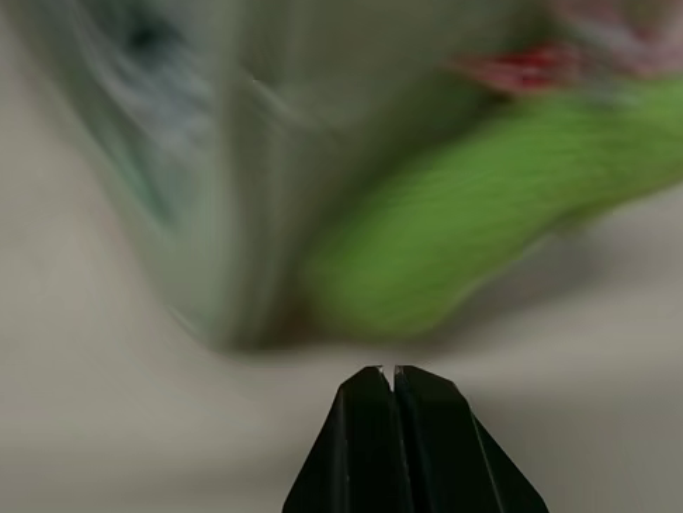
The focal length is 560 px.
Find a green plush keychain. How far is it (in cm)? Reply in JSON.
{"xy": [512, 201], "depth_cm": 8.9}
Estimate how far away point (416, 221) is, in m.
0.089
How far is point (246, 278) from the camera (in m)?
0.099
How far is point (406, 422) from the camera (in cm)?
7.5
